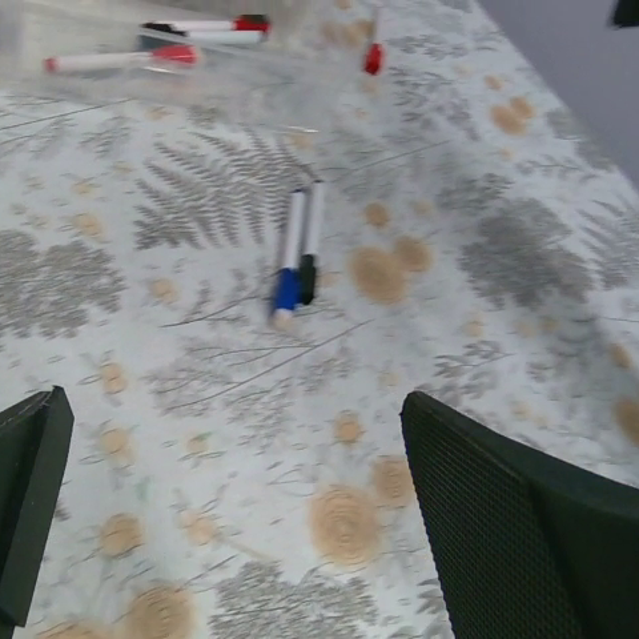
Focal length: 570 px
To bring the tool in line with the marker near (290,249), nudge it right.
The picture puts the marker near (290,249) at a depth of 0.367 metres.
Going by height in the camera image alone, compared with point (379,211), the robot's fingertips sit lower.
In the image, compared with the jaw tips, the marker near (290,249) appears higher.
